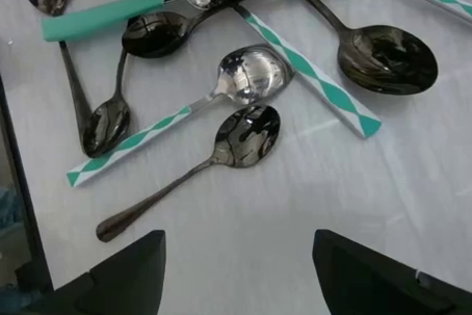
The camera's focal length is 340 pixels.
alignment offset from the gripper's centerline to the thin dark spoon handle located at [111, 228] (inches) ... 3 to the left, 3 down
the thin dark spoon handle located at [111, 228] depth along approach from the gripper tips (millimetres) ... 150
